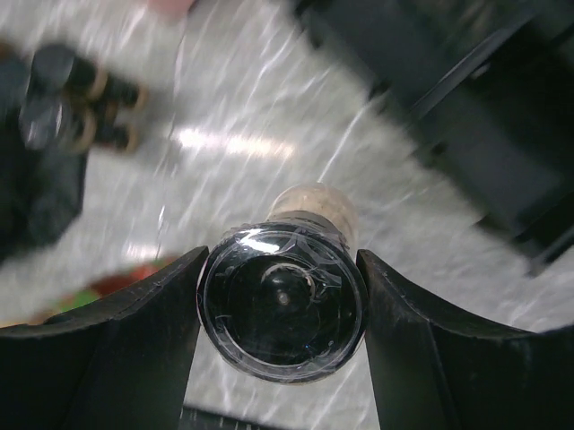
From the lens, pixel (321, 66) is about 34.8 centimeters away.
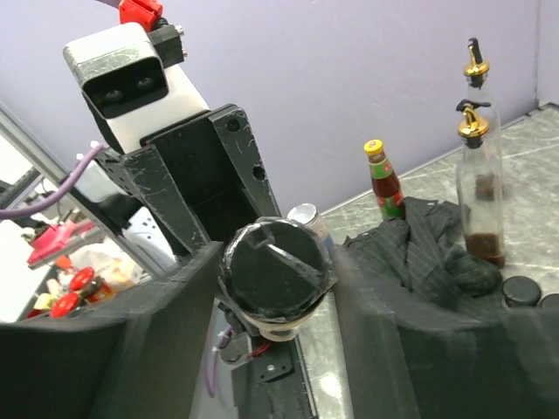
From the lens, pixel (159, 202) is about 19.5 centimeters away.
